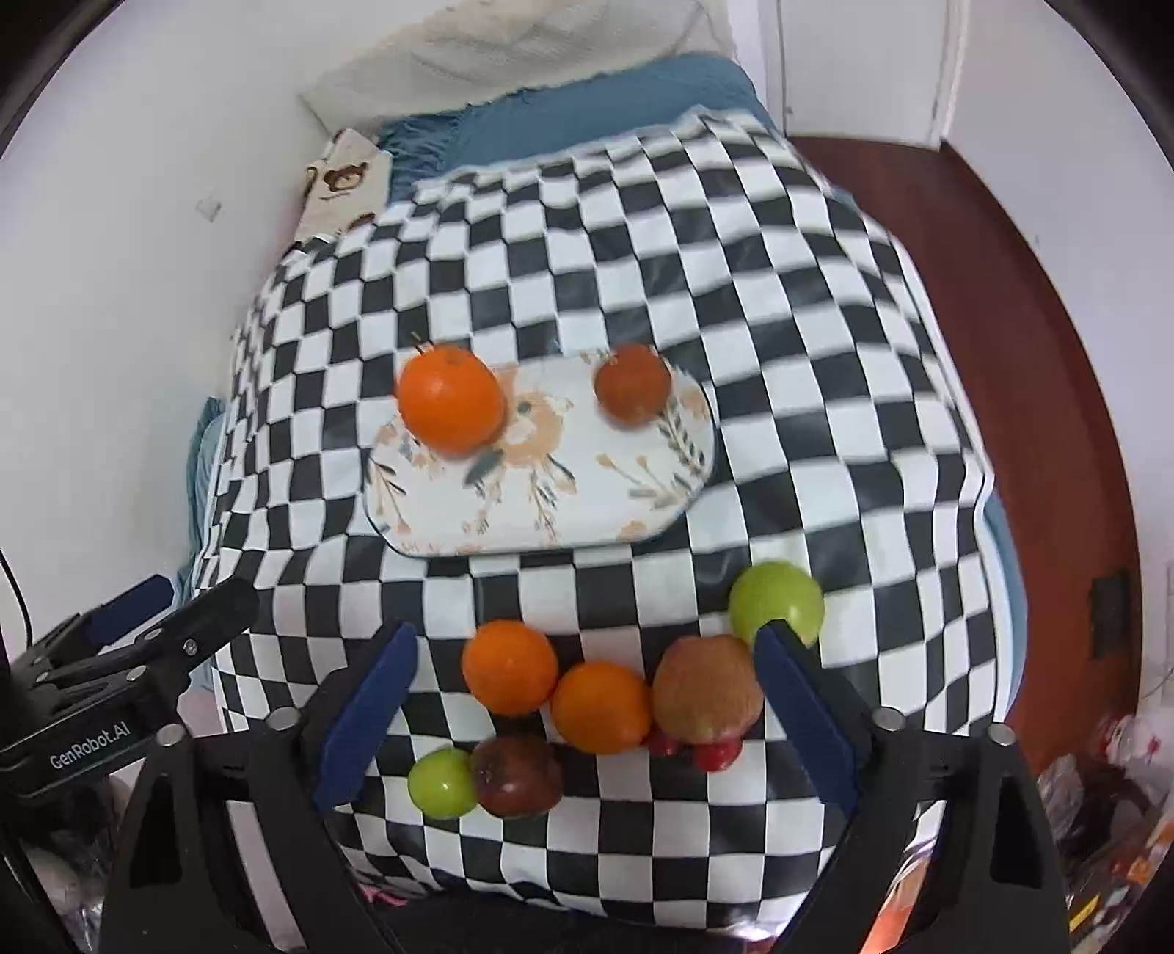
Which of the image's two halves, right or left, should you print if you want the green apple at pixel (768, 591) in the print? right
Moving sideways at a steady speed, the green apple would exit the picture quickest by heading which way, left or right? right
